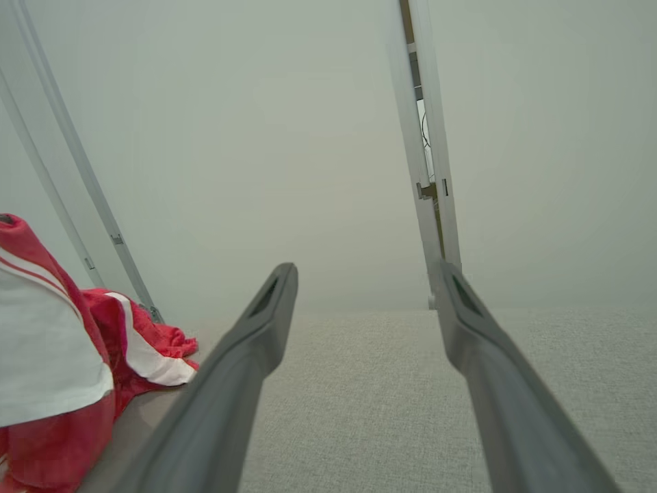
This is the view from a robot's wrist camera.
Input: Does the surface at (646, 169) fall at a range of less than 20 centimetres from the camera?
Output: No
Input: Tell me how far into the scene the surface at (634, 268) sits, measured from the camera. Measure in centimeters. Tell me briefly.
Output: About 57.2 centimetres from the camera.
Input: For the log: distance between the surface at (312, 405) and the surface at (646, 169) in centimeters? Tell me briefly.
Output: Best guess: 64.1 centimetres.
